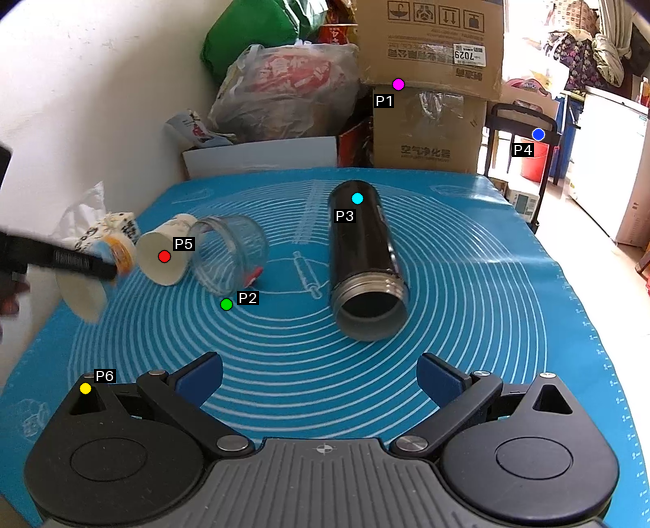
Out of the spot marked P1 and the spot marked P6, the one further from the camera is the spot marked P1.
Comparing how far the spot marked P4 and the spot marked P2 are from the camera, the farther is the spot marked P4.
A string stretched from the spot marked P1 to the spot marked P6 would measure 574 millimetres.
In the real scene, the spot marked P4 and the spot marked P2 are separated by 730 millimetres, point to point.
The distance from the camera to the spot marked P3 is 322 millimetres.
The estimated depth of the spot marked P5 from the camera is 309 millimetres.
